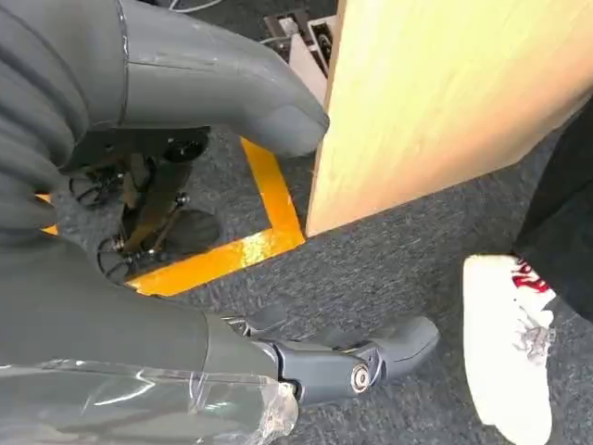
**Question:** How far is pixel column 444, row 96 from where the picture was taken (cm)? Number only.
**Answer:** 54.7

**Question:** Checking: how far is pixel column 531, row 185 from my camera right now (cm)? Number only.
**Answer:** 98.2

**Question:** distance pixel column 398, row 219 and pixel column 531, row 185
(in cm) Number only.
**Answer:** 38.5

**Question:** Note to self: check how much farther pixel column 398, row 219 is from the camera than pixel column 395, row 50. (in cm) Number only.
**Answer:** 48.7

**Question:** What's the distance between pixel column 130, row 270 and pixel column 444, row 96 (cm)? Number only.
**Answer:** 66.7

**Question:** Pixel column 450, row 225 is less than 50 cm from camera, true? (yes/no)
**Answer:** no

**Question:** Tell me how far into the scene pixel column 130, row 270 sits, measured from the camera. (in cm) Number only.
**Answer:** 83.1

**Question:** Quick one: depth of pixel column 372, row 70 (cm)? Number only.
**Answer:** 44.1

